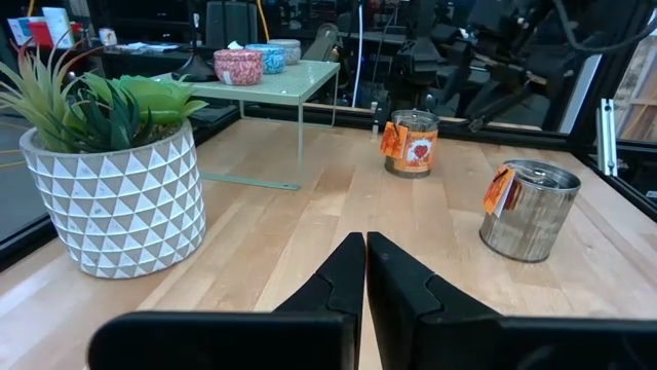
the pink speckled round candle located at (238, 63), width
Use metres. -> 0.042 m.
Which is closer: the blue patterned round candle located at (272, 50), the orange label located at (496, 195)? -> The orange label.
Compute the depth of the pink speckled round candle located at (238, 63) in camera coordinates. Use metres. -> 0.415 m.
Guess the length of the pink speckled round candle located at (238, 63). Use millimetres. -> 62 mm.
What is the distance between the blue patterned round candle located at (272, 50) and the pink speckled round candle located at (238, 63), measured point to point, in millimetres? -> 115 mm.
